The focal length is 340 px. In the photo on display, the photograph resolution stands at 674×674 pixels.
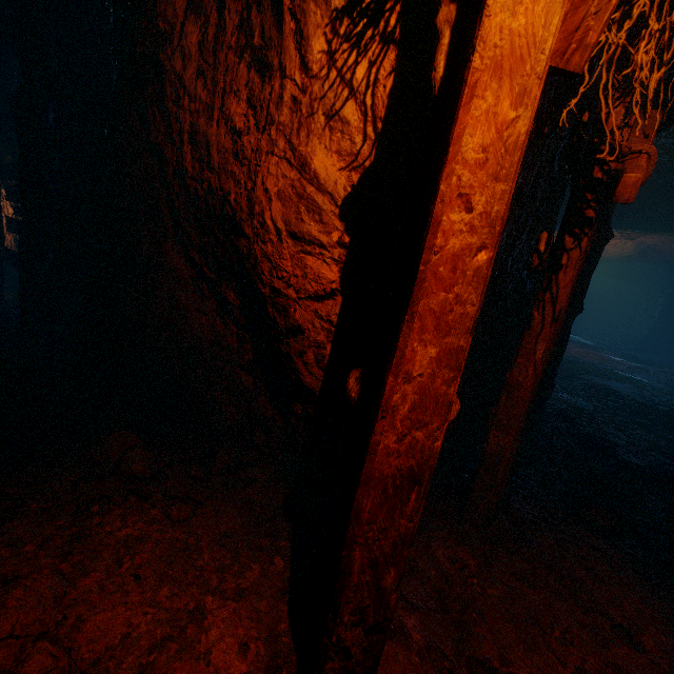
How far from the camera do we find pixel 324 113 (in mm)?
1922

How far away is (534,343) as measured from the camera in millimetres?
2545

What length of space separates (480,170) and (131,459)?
283cm

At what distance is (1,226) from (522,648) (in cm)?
863

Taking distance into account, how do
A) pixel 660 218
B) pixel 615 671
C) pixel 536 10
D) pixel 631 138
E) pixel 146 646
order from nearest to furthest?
pixel 536 10, pixel 146 646, pixel 615 671, pixel 631 138, pixel 660 218

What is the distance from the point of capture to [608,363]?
544 inches

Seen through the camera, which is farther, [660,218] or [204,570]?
[660,218]

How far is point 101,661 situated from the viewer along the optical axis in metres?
1.49

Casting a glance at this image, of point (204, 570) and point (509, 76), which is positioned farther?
point (204, 570)

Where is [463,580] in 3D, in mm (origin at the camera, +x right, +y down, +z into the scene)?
(891, 1713, 2367)

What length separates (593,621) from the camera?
6.97ft

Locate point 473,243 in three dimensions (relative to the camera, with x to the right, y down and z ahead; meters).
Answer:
(0.40, -0.27, 0.98)

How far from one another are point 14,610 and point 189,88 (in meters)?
3.39

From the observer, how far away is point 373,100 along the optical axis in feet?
5.90

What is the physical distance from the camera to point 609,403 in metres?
7.43

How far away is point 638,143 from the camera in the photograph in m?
2.22

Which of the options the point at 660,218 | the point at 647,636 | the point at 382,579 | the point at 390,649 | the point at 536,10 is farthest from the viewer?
the point at 660,218

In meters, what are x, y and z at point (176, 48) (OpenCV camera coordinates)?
(-1.30, -2.33, 2.73)

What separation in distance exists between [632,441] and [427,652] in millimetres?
5288

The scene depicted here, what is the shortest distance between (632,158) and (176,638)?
3.85 meters

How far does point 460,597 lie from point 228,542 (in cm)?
160

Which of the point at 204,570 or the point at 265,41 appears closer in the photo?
the point at 204,570

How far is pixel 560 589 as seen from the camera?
2303mm
